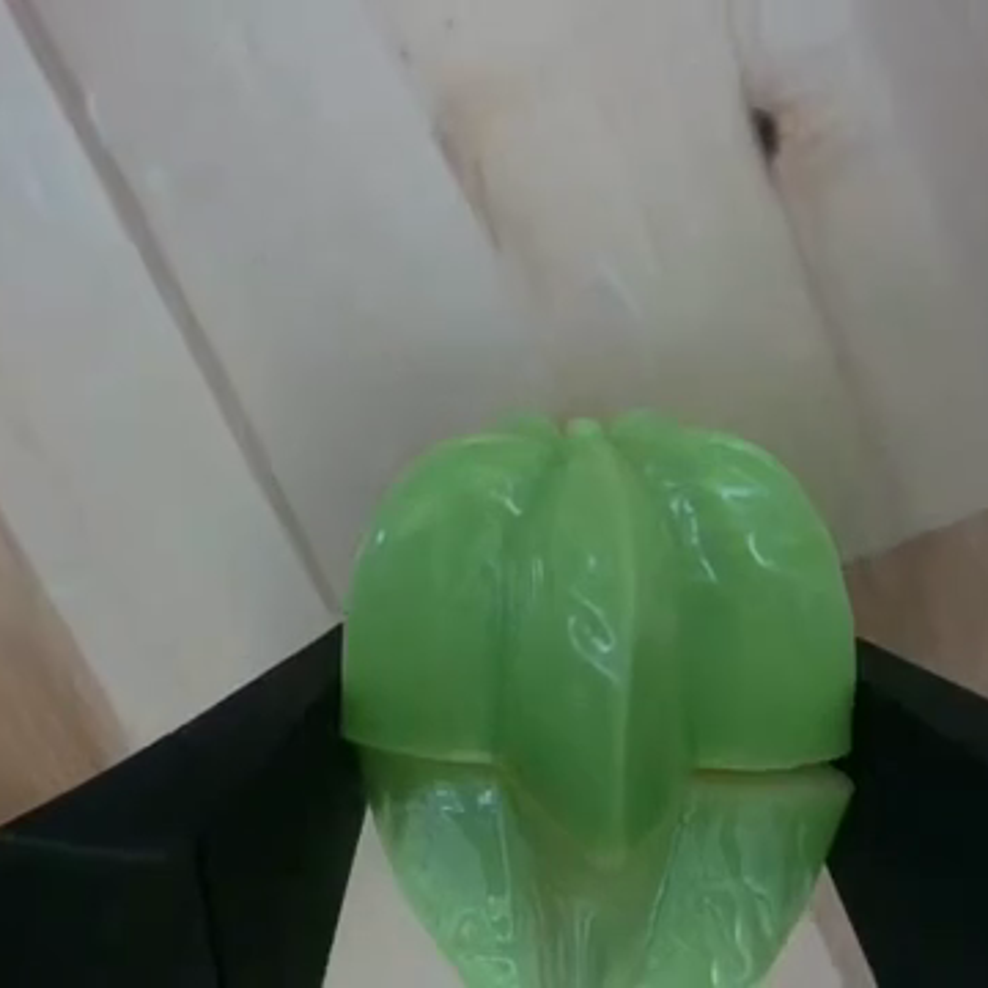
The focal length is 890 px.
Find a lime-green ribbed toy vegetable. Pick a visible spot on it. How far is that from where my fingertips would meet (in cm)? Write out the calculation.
Where the fingertips would meet: at (571, 659), depth ~ 11.0 cm
Lime-green ribbed toy vegetable: at (599, 621), depth ~ 8.2 cm
Ahead = object depth - fingertip depth = 8.2 - 11.0 = -2.8 cm
Right of the fingertips ~ 0.0 cm
Down from the fingertips ~ -0.8 cm
Total distance = sqrt(ahead**2 + right**2 + down**2) = sqrt((-2.8)**2 + 0.0**2 + (-0.8)**2) = 2.9 cm
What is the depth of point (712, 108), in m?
0.099
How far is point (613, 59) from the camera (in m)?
0.100
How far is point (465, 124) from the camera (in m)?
0.106
